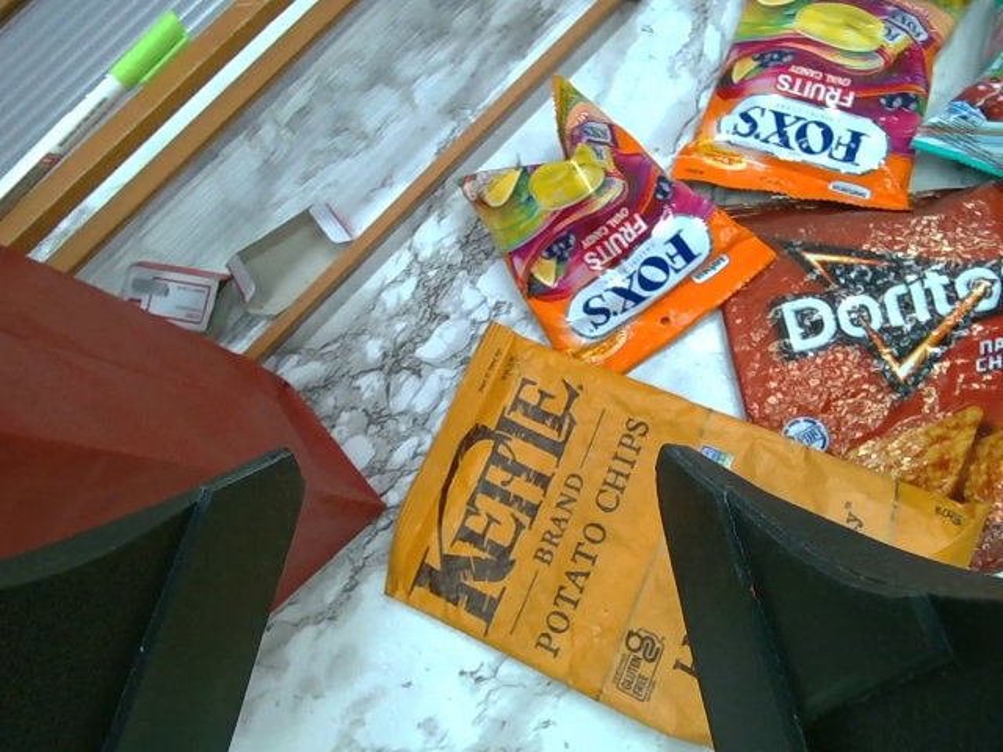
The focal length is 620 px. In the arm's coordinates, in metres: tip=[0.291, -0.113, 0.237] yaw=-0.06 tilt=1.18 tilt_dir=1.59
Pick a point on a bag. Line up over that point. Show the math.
Bag: pixel (530, 544)
Spot straight below the gripper: (559, 525)
Offset right in the image ≈ -0.017 m
Offset up in the image ≈ -0.011 m
Image right, in the arm's axes = (cos(yaw), sin(yaw)) = (cos(-0.06), sin(-0.06)) = (0.998, -0.060)
Image up, in the arm's axes = (-sin(yaw), cos(yaw)) = (0.060, 0.998)
Move = offset right × image right + offset up × image up = -0.017 × (0.998, -0.060) + (-0.011) × (0.060, 0.998) = (-0.018, -0.010) m
Goal = tip + move = (0.291, -0.113) + (-0.018, -0.010) = (0.273, -0.123) m
Length of the move = √((-0.018)² + (-0.010)²) = 0.021 m
Lined up before moving (within 0.02 m)? 0.021 ≥ 0.02, so no
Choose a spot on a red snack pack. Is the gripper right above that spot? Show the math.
Red snack pack: pixel (869, 336)
Spot straight below the gripper: (559, 525)
Offset right in the image ≈ 0.172 m
Offset up in the image ≈ 0.094 m
Image right, in the arm's axes = (cos(yaw), sin(yaw)) = (cos(-0.06), sin(-0.06)) = (0.998, -0.060)
Image up, in the arm's axes = (-sin(yaw), cos(yaw)) = (0.060, 0.998)
Move = offset right × image right + offset up × image up = 0.172 × (0.998, -0.060) + 0.094 × (0.060, 0.998) = (0.177, 0.083) m
Goal = tip + move = (0.291, -0.113) + (0.177, 0.083) = (0.468, -0.030) m
Length of the move = √(0.177² + 0.083²) = 0.195 m
Lined up (within 0.02 m)? 0.195 ≥ 0.02, so no
